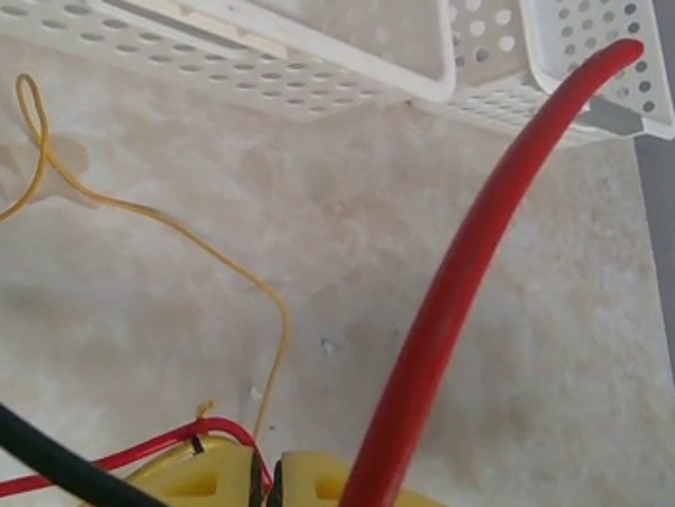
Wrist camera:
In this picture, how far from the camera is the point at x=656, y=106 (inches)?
21.4 inches
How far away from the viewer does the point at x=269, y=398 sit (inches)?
12.9 inches
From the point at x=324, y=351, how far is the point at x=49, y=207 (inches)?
5.9 inches
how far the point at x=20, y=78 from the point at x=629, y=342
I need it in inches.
20.5 inches
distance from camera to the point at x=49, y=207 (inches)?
10.3 inches
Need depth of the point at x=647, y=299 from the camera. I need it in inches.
26.4 inches
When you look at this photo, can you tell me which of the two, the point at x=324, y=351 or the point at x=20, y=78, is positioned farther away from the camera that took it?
The point at x=324, y=351
